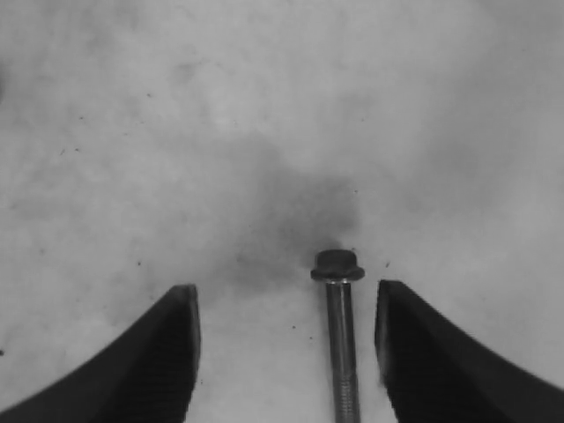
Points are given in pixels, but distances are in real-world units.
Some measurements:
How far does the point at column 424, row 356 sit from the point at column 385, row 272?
5 inches.

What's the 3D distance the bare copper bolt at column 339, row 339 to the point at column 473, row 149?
4 inches.

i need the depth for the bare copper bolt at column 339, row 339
7 inches.

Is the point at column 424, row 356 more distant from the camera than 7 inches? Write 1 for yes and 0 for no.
0

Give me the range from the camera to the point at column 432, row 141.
8 inches.

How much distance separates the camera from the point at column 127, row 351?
3 inches.

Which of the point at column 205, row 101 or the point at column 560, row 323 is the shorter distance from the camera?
The point at column 205, row 101.

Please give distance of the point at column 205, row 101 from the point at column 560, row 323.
8 inches.

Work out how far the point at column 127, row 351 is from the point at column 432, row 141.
7 inches.

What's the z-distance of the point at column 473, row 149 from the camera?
8 inches.

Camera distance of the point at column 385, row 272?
8 inches.

